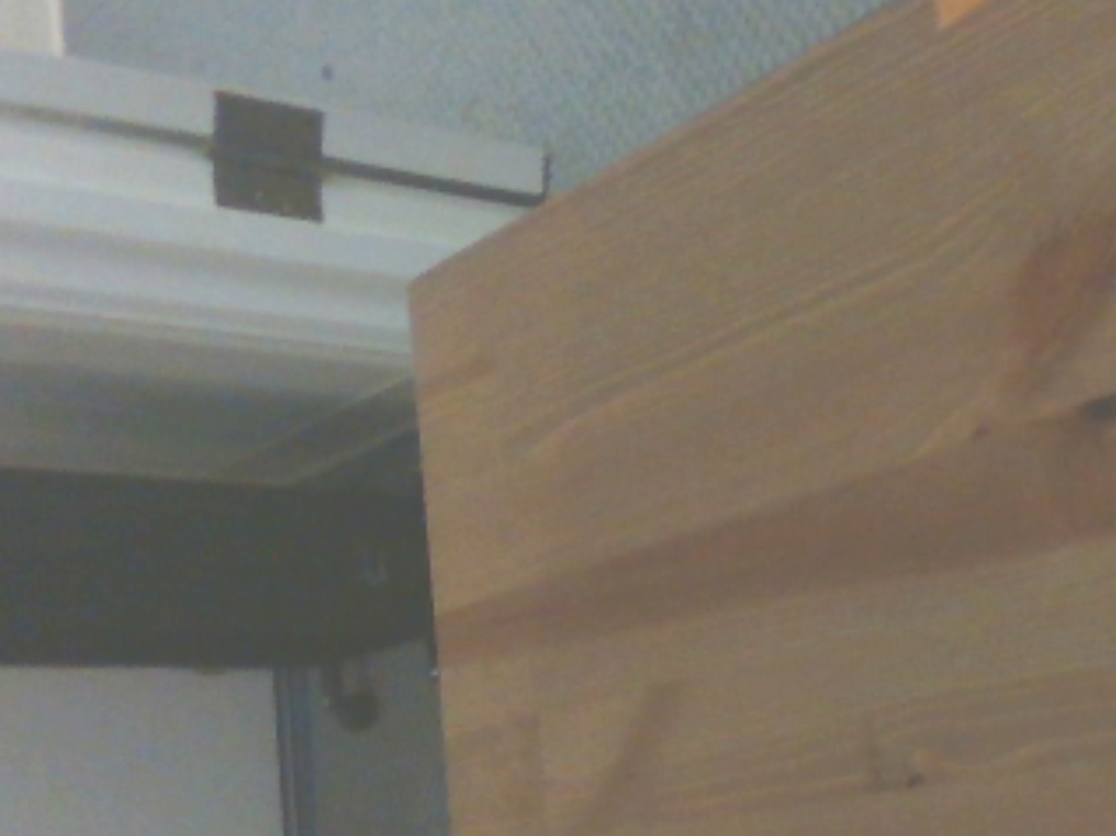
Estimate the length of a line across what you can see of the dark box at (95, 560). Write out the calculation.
True size ≈ 18.2 cm
Edge pixels: (94, 666), (97, 477)
Apparent size = √((97 - 94)² + (666 - 477)²) = 189 px
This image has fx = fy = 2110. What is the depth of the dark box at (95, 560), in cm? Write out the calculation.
Depth = focal length × true size / apparent size = 2110 × 18.2 / 189 = 203.2 cm
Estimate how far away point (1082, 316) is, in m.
0.557
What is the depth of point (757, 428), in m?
0.660
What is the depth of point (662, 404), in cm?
69.8
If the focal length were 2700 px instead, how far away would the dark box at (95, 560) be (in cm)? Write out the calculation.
Depth = focal length × true size / apparent size = 2700 × 18.2 / 189 = 260.0 cm
